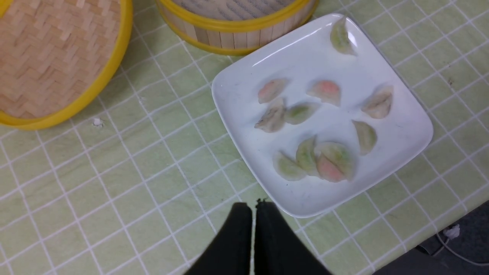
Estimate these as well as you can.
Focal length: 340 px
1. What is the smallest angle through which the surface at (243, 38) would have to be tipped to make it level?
89 deg
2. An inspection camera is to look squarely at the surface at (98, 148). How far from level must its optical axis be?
90 deg
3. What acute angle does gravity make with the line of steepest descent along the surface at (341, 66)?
89 deg
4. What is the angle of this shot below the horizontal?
73 deg
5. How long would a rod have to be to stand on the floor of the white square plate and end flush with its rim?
0.015 m
